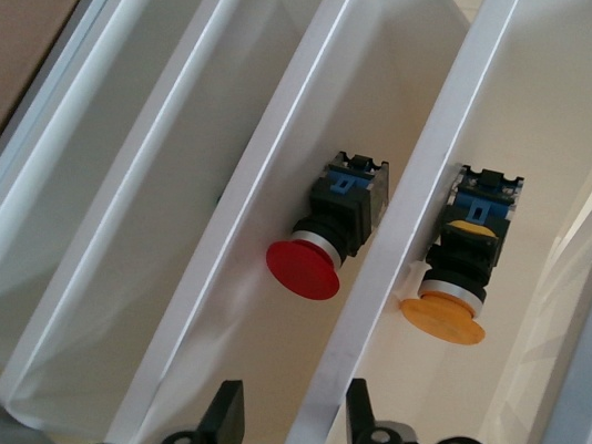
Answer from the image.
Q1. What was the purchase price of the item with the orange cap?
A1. The photo cannot show that.

Q2. Work out whether the point at (190, 243) or the point at (183, 79) is the more distant one. Answer in JSON.
A2. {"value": "point at (190, 243)"}

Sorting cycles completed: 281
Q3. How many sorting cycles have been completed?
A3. 281 cycles

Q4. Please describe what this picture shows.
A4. Two mushroom-shaped push buttons, one red and one orange, lie in separate compartments of a white divided container, with dark gripper fingers visible at the bottom edge.

Q5. Depth comparison between the point at (408, 214) and the red-capped button at (318, 255): which is farther? Answer in JSON.
A5. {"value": "red-capped button"}

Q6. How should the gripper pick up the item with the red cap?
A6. It should grasp the dark body firmly from its sides and avoid pressing on the cap.

